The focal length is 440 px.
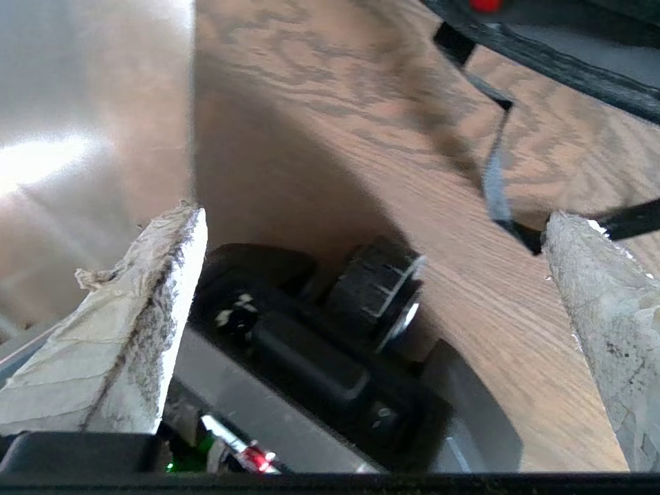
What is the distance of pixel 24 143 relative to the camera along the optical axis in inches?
36.06

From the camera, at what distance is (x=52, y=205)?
978mm

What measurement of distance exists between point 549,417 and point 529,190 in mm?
292

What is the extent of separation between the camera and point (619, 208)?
14.22 inches

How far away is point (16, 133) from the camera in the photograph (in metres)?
0.916

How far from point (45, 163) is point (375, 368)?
86.8 centimetres

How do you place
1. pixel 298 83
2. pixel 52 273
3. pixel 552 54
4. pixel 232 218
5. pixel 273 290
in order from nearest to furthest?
1. pixel 552 54
2. pixel 273 290
3. pixel 298 83
4. pixel 232 218
5. pixel 52 273

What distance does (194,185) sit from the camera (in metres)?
0.672

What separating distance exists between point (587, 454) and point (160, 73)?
71.0 centimetres

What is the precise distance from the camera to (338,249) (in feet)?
1.874

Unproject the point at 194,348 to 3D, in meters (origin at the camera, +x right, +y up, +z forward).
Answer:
(-0.106, -0.079, 0.350)

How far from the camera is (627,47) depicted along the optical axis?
19.3 cm

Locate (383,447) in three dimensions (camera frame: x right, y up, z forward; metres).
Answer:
(0.038, -0.142, 0.314)

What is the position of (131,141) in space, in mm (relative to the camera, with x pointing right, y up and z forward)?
(-310, 165, 702)

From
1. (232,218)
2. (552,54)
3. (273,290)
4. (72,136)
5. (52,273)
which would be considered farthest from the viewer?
(52,273)

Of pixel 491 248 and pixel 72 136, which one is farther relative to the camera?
pixel 72 136

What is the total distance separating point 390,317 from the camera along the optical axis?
0.417 meters

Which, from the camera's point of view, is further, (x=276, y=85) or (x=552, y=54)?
(x=276, y=85)

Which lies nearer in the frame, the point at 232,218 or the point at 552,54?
the point at 552,54

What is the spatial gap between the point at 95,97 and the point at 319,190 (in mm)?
417

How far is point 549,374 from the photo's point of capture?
0.487 m

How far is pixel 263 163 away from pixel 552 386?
43.1 centimetres

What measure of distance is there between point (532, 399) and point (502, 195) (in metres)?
0.266
